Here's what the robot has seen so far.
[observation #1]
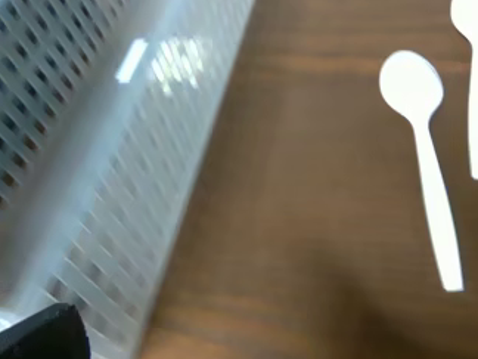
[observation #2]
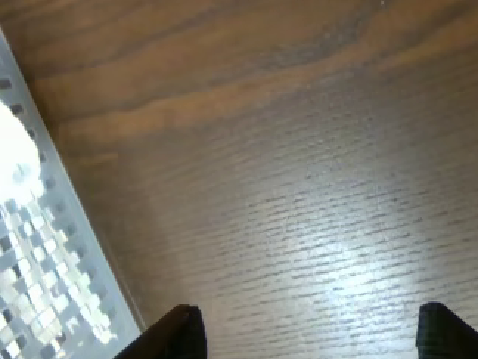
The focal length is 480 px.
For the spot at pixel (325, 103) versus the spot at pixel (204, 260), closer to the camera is the spot at pixel (325, 103).
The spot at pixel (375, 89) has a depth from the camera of twenty-one centimetres.
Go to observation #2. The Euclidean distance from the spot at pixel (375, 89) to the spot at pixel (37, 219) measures eighteen centimetres.
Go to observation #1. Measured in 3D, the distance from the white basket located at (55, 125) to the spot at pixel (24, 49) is five centimetres.
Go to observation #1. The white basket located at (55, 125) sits thirty-three centimetres from the camera.
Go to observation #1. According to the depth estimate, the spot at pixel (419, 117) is twenty-seven centimetres from the camera.
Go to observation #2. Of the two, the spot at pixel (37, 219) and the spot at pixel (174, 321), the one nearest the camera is the spot at pixel (174, 321).
